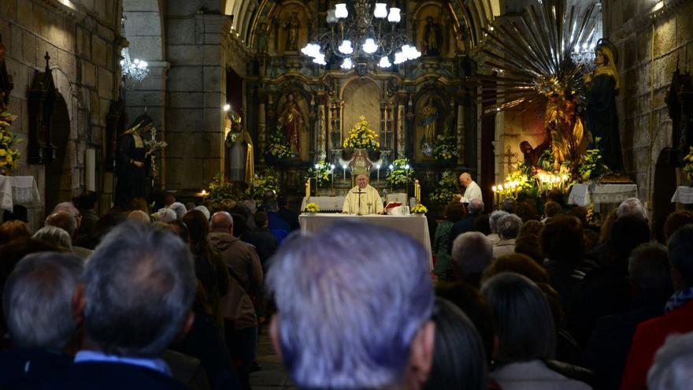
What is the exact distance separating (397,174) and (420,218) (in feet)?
30.5

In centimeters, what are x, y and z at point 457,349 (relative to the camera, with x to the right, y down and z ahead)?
(26, 37, 206)

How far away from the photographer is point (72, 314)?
97.0 inches

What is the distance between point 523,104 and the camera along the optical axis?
16719 millimetres

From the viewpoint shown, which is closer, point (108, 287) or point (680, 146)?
point (108, 287)

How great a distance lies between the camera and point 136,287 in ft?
6.51

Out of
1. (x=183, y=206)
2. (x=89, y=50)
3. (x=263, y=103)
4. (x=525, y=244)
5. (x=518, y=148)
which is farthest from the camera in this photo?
(x=263, y=103)

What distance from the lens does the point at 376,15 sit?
14898 millimetres

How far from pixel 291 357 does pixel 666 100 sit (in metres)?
9.01

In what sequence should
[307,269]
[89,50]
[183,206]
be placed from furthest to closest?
[89,50]
[183,206]
[307,269]

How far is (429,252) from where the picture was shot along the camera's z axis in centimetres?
1151

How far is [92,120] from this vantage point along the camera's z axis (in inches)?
469

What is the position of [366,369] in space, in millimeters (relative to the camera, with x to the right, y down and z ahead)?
(32, 277, 1375)

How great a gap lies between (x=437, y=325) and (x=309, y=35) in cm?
2062

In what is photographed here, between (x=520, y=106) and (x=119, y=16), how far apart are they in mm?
8010

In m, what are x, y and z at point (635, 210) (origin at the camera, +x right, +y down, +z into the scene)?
(2.19, 0.12, 6.59)

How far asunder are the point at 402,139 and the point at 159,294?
19.9m

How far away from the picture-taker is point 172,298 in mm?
2029

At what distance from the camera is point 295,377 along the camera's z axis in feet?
4.64

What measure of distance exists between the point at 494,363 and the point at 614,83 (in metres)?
9.32

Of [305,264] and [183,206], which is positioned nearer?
[305,264]

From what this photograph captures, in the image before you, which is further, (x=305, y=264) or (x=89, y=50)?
(x=89, y=50)

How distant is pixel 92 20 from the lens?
1183 cm
